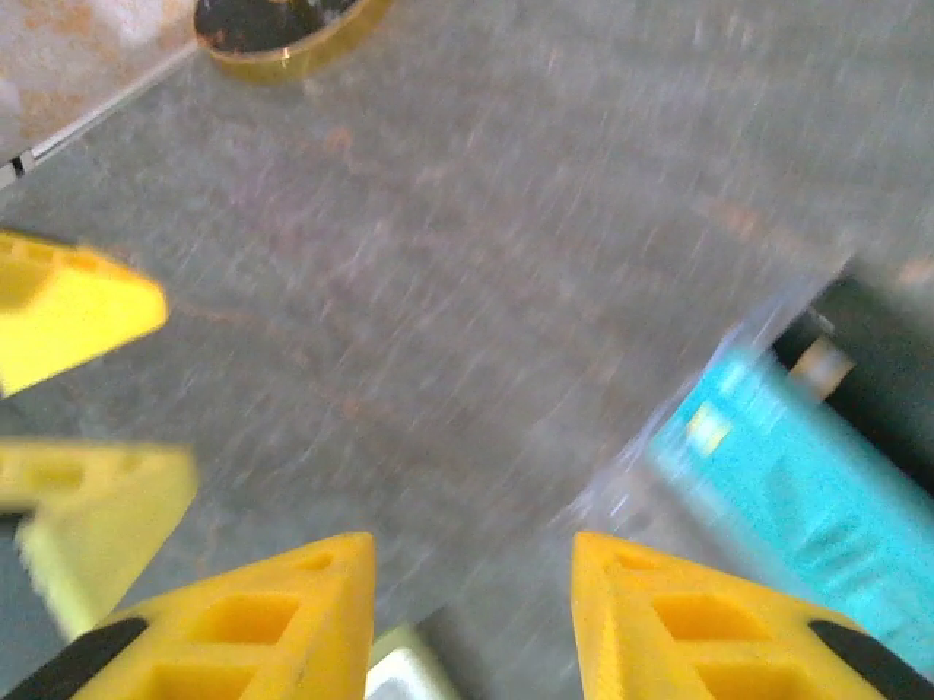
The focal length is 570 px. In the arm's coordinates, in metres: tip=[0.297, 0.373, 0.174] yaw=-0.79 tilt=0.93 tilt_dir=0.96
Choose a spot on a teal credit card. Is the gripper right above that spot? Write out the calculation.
Teal credit card: at (812, 509)
Where the gripper would land: (563, 596)
Error right in the image ≈ 0.075 m
Error up in the image ≈ 0.017 m
Image right, in the arm's axes = (cos(yaw), sin(yaw)) = (cos(-0.79), sin(-0.79)) = (0.704, -0.710)
Image up, in the arm's axes = (-sin(yaw), cos(yaw)) = (0.710, 0.704)
Move = error right · image right + error up · image up = 0.075 · (0.704, -0.710) + 0.017 · (0.710, 0.704) = (0.065, -0.041) m
Goal = tip + move = (0.297, 0.373) + (0.065, -0.041) = (0.362, 0.332) m
Distance to move = √(0.065² + (-0.041)²) = 0.077 m
Lined up (within 0.02 m)? 0.077 ≥ 0.02, so no
